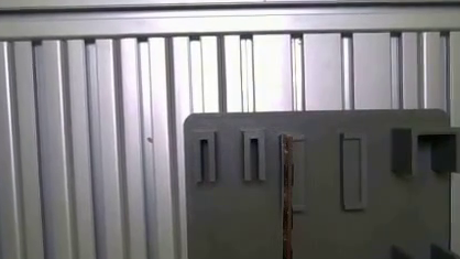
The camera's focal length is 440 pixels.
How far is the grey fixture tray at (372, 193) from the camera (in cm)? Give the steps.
True span ≈ 20.7 cm
Edges: (187, 222), (449, 222)
Span in pixels = 449 − 187 = 262 px
Depth = focal length × true span / span in pixels = 440 × 20.7 / 262 = 34.8 cm
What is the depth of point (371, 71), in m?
0.34
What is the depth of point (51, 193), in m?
0.33
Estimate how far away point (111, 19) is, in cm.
33.0
